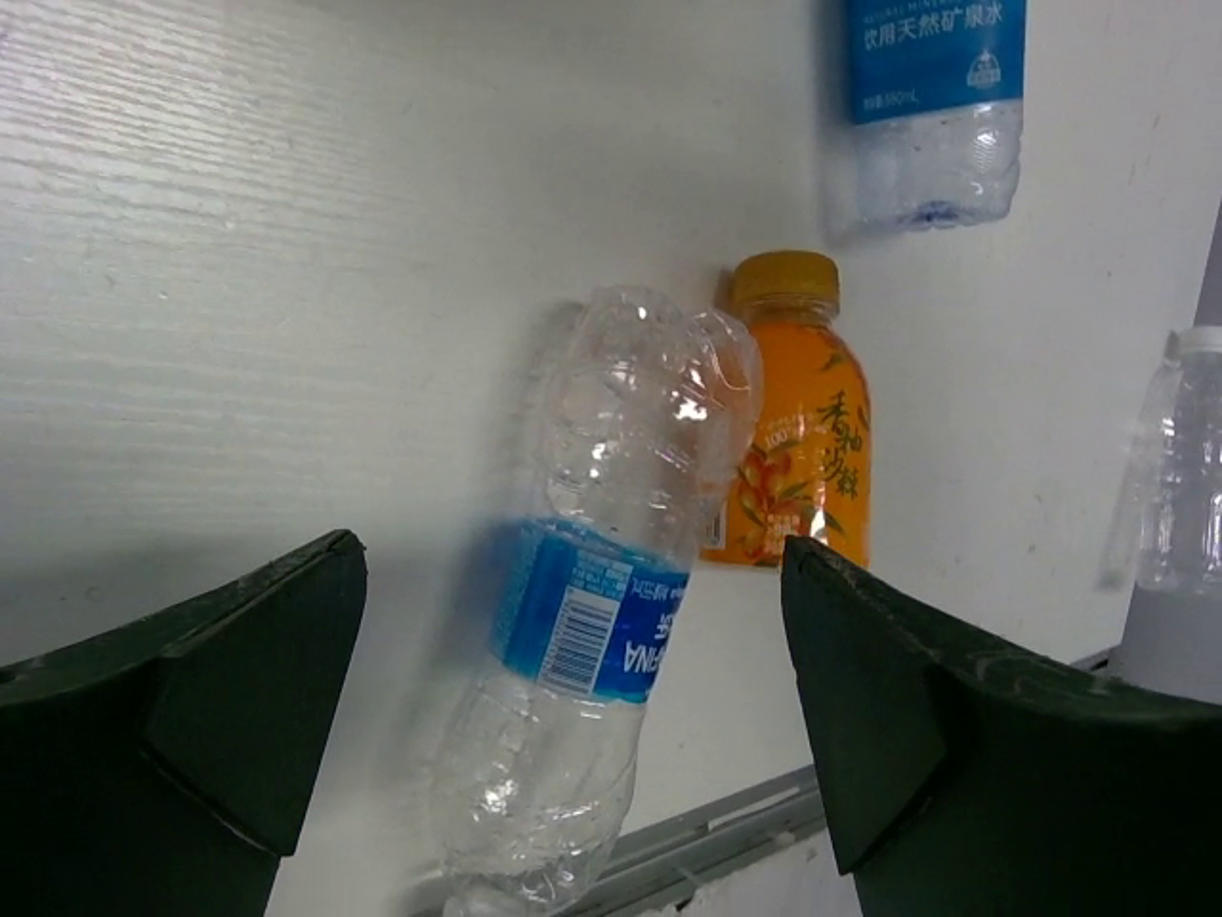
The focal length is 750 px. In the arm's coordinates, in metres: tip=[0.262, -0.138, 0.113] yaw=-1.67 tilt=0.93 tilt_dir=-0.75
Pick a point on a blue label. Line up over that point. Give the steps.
Blue label: pixel (927, 56)
Where the gripper would land: (375, 472)
Offset right in the image ≈ 0.197 m
Offset up in the image ≈ 0.141 m
Image right, in the arm's axes = (cos(yaw), sin(yaw)) = (cos(-1.67), sin(-1.67)) = (-0.099, -0.995)
Image up, in the arm's axes = (-sin(yaw), cos(yaw)) = (0.995, -0.099)
Move = offset right · image right + offset up · image up = 0.197 · (-0.099, -0.995) + 0.141 · (0.995, -0.099) = (0.121, -0.210) m
Target = tip + move = (0.262, -0.138) + (0.121, -0.210) = (0.383, -0.348) m
Distance to move = √(0.121² + (-0.210)²) = 0.242 m
Lined up before moving (within 0.02 m)? 0.242 ≥ 0.02, so no
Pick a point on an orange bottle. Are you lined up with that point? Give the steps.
Orange bottle: pixel (804, 476)
Where the gripper would land: (375, 472)
Offset right in the image ≈ 0.122 m
Offset up in the image ≈ -0.007 m
Image right, in the arm's axes = (cos(yaw), sin(yaw)) = (cos(-1.67), sin(-1.67)) = (-0.099, -0.995)
Image up, in the arm's axes = (-sin(yaw), cos(yaw)) = (0.995, -0.099)
Move = offset right · image right + offset up · image up = 0.122 · (-0.099, -0.995) + (-0.007) · (0.995, -0.099) = (-0.019, -0.121) m
Target = tip + move = (0.262, -0.138) + (-0.019, -0.121) = (0.243, -0.259) m
Distance to move = √((-0.019)² + (-0.121)²) = 0.122 m
Lined up (within 0.02 m)? 0.122 ≥ 0.02, so no
